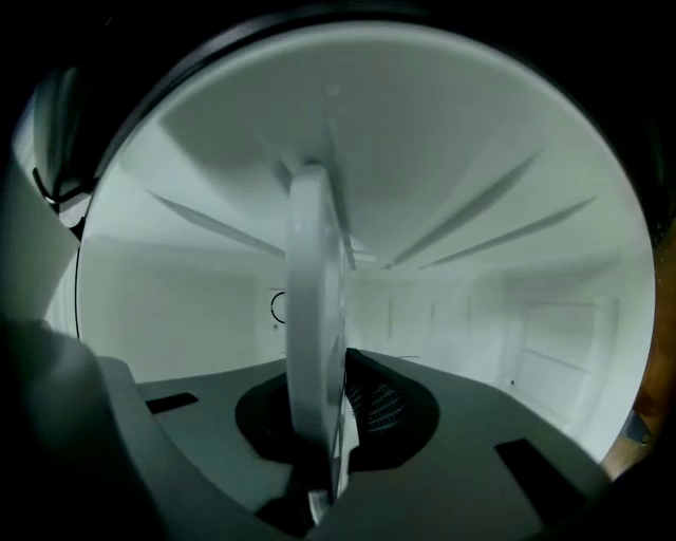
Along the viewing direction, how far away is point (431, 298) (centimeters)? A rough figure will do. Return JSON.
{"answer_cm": 20}
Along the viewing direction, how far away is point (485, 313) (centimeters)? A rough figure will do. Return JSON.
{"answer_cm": 19}
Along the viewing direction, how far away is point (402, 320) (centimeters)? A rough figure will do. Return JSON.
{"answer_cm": 21}
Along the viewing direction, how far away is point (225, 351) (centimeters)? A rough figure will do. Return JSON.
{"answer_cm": 22}
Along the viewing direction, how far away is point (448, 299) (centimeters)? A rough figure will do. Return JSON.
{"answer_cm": 20}
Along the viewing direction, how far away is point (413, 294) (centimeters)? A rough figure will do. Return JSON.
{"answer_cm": 21}
